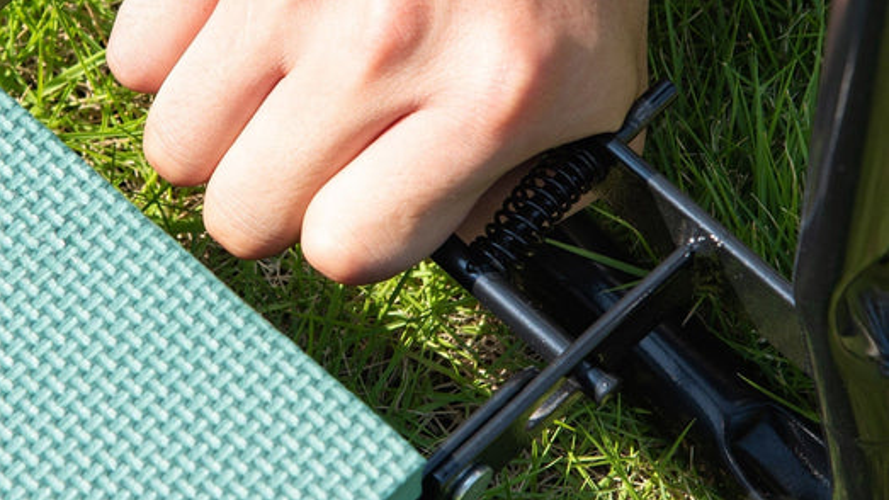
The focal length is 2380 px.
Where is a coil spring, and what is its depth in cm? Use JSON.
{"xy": [539, 204], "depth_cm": 64.4}
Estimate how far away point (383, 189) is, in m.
0.635
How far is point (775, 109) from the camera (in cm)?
78.2
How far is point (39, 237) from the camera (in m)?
0.602
